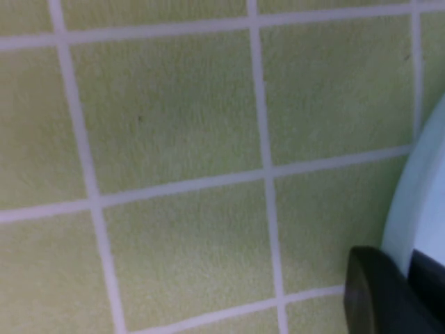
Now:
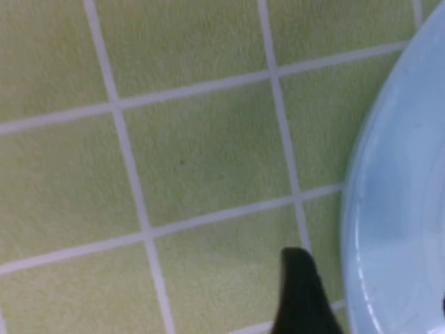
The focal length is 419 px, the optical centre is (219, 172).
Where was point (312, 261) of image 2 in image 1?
on the gripper
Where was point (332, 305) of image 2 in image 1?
on the gripper
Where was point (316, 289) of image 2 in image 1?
on the gripper
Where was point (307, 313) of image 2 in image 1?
on the gripper
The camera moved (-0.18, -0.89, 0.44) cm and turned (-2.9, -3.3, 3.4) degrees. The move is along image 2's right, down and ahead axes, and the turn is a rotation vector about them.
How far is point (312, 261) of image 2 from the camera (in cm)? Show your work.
Match in image 1: it moves with the camera, so can't triangulate
Depth ~ 10.6 cm
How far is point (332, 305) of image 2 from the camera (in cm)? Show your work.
Match in image 1: it moves with the camera, so can't triangulate
Depth ~ 8.2 cm
